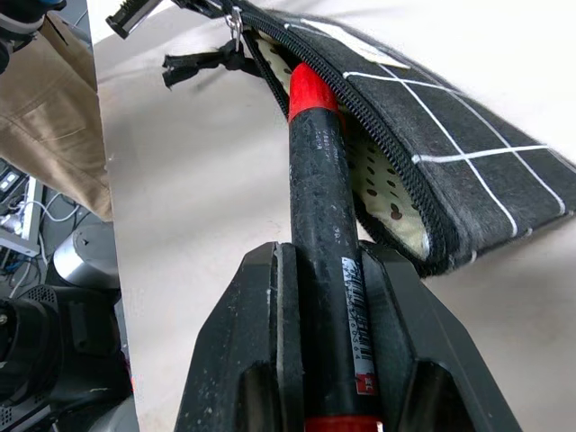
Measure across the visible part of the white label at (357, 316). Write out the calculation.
Actual span ≈ 2.9 cm
Opposite edges: (350, 258), (367, 394)
Span in the image = √((367 − 350)² + (394 − 258)²) = 137 px
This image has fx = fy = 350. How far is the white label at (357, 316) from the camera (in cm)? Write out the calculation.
Distance from the camera = focal length × actual span / span in the image = 350 × 2.9 / 137 = 7.4 cm
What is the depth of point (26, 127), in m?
0.657
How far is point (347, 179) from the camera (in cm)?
10.1
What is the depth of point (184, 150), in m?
0.268
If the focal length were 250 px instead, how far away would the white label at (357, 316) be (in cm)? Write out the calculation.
Distance from the camera = focal length × actual span / span in the image = 250 × 2.9 / 137 = 5.3 cm
